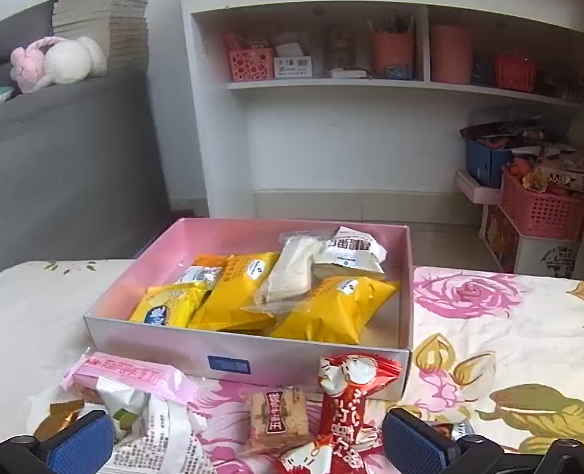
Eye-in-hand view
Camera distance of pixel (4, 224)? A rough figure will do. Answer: approximately 24 inches
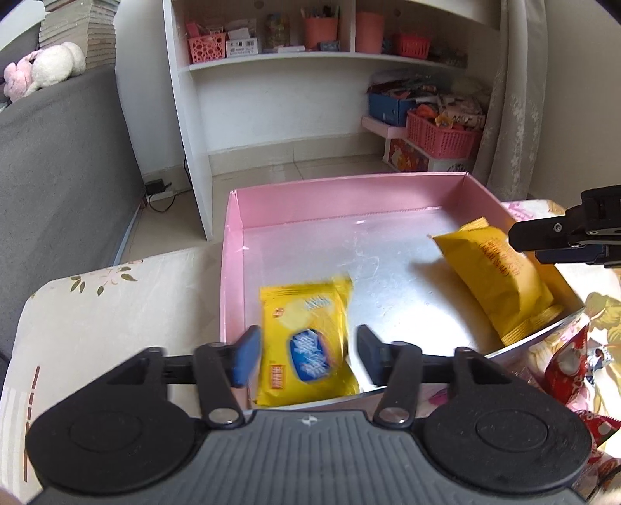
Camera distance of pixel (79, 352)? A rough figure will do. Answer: approximately 7 inches
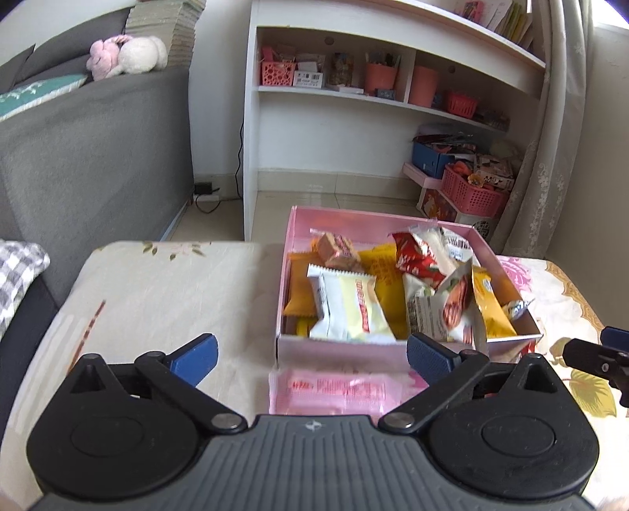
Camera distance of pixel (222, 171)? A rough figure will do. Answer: approximately 42 inches
